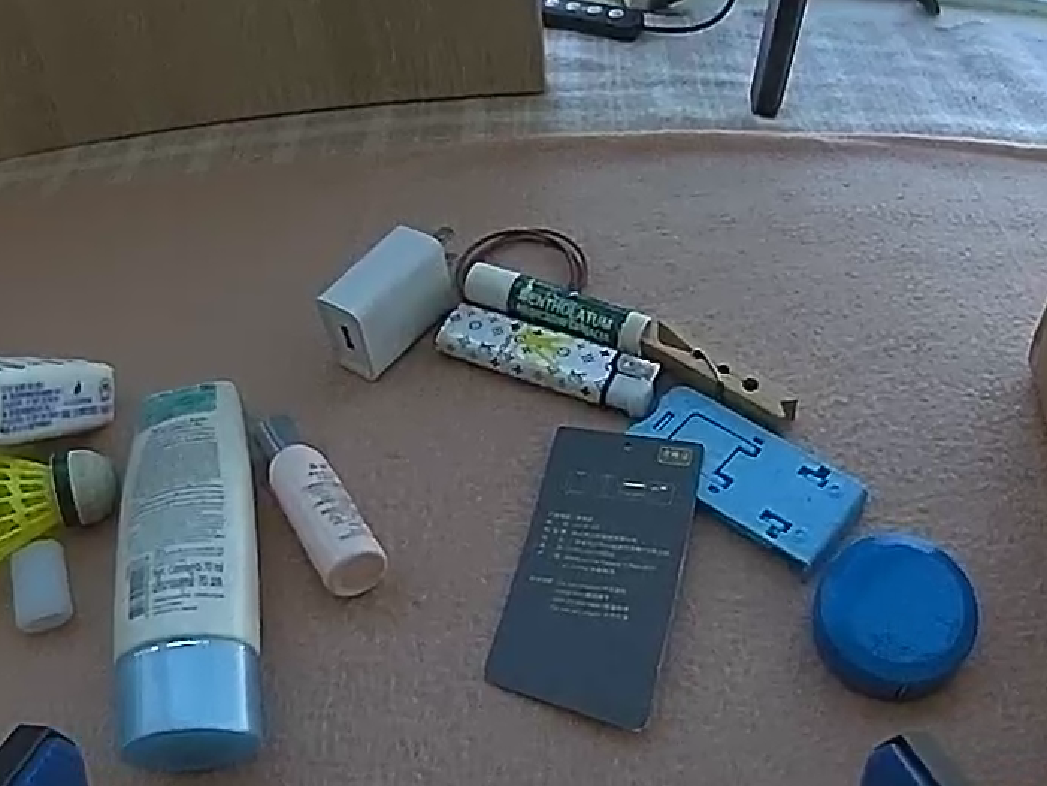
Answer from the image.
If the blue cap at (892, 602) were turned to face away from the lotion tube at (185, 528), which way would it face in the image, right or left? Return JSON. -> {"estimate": "right"}
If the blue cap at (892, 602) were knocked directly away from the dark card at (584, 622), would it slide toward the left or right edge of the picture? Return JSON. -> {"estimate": "right"}
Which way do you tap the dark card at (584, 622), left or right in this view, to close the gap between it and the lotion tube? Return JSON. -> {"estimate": "left"}
